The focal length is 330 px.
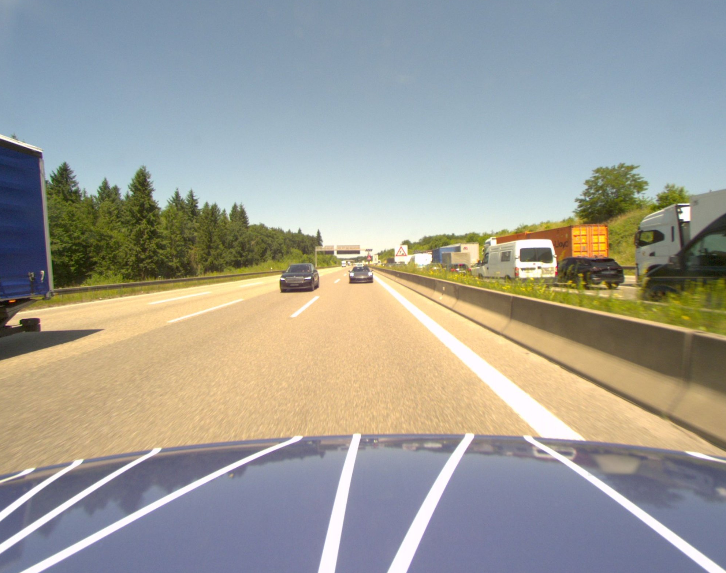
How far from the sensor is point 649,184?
4285 cm

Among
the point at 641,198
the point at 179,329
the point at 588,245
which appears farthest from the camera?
the point at 641,198

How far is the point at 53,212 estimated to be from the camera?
669cm

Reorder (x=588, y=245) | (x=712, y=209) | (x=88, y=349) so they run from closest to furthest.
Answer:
(x=88, y=349) → (x=712, y=209) → (x=588, y=245)

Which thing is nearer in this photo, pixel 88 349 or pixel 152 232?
pixel 88 349

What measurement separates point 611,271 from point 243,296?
18.3 meters

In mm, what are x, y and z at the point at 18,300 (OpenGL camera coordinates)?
(-6350, -250, -6045)

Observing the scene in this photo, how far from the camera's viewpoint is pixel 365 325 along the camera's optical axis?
8875 mm

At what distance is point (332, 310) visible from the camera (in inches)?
467

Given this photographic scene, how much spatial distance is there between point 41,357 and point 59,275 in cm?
166

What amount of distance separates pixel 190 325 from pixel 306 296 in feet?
24.4

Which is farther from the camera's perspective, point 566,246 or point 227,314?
point 566,246

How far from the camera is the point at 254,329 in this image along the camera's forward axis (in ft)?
28.8

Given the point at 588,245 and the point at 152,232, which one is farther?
the point at 152,232

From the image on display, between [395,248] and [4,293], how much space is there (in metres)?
28.4

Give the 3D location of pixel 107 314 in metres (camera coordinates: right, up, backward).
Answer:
(-9.69, -1.05, -12.53)

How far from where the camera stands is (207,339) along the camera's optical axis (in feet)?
25.3

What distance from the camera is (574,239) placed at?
22.2 metres

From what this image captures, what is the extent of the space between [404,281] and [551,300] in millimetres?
15168

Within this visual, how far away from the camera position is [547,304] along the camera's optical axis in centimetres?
645

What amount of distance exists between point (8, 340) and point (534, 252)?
19.2m

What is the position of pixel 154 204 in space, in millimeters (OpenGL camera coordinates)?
(-47283, 18713, -73780)

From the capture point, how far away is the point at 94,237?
63691mm
